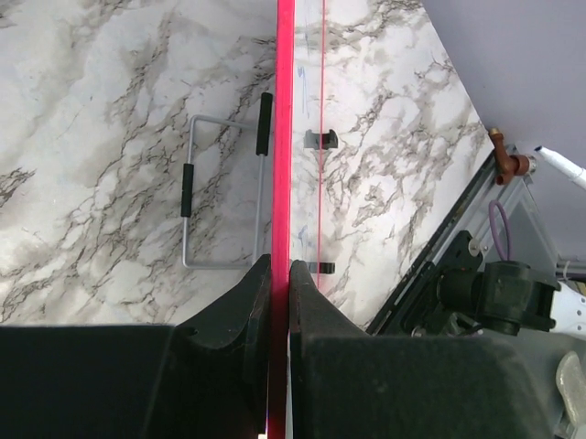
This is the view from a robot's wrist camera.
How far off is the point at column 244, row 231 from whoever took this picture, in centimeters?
38.6
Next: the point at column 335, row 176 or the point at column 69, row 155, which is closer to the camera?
point at column 69, row 155
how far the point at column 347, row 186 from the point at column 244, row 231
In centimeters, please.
15.3
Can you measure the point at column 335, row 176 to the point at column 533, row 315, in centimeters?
28.5
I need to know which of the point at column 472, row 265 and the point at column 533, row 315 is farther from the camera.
point at column 472, row 265
